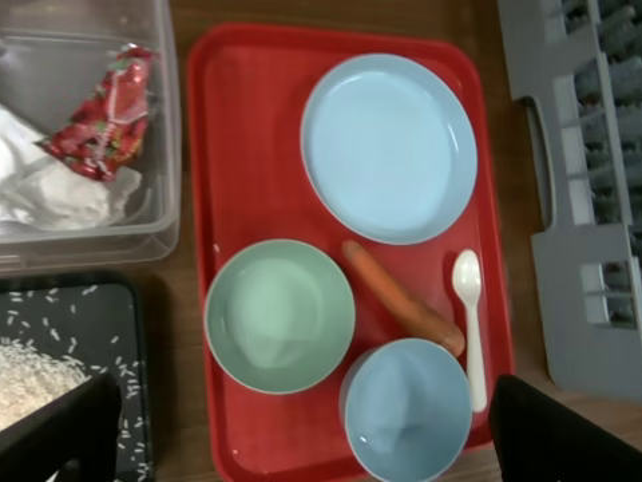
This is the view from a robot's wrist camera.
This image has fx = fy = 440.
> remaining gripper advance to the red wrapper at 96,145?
Around 25 cm.
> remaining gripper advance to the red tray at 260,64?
Around 36 cm.
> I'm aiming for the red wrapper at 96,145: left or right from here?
Left.
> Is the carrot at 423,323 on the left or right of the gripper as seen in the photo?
Right.
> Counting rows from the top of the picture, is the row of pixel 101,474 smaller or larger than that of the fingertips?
Larger.
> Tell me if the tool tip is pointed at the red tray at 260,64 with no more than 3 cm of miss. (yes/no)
No.
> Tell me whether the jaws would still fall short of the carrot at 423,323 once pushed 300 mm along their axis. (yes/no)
No.
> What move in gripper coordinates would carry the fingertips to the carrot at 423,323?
10 cm right, 16 cm down, 25 cm forward.
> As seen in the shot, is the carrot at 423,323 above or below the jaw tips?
Above.
